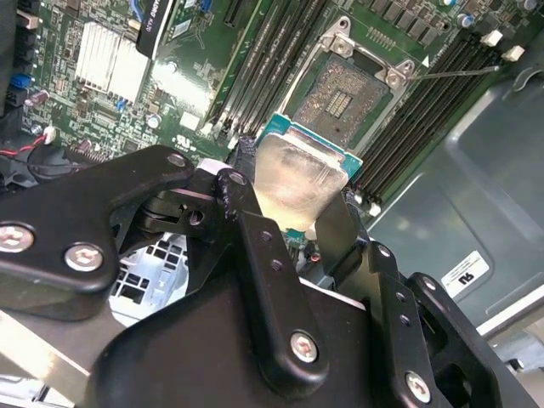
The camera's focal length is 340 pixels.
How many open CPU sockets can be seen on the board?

One socket

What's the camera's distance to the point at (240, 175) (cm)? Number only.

11.7

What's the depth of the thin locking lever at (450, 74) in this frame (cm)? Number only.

23.8

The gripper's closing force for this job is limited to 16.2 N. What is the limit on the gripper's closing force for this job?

The closing force is limited to 16.2 N.

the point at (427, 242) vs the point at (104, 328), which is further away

point at (427, 242)

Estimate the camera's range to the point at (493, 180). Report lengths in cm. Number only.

21.5

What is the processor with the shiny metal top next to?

It is next to the open CPU socket on the green board.

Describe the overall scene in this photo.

A black robotic gripper with visible screws reaches over a green computer circuit board. Between its fingers is a processor with a shiny metal top and a teal edge, close to an open CPU socket. Long dark memory slots run along both sides of the socket, and a grey metal panel is on the right.

